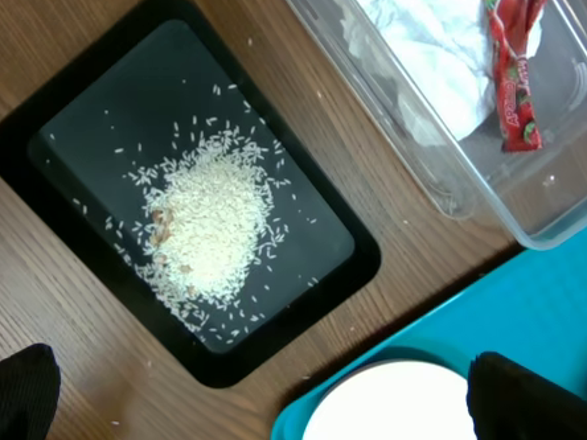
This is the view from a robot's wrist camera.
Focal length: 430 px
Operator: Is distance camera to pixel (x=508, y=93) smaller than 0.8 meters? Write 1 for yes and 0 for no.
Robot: 1
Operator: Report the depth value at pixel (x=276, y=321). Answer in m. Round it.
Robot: Roughly 0.39 meters.
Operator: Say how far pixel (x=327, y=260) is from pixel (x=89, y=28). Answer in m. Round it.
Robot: Somewhere around 0.27 meters.
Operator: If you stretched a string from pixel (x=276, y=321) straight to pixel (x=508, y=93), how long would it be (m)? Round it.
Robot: Straight line: 0.27 meters.
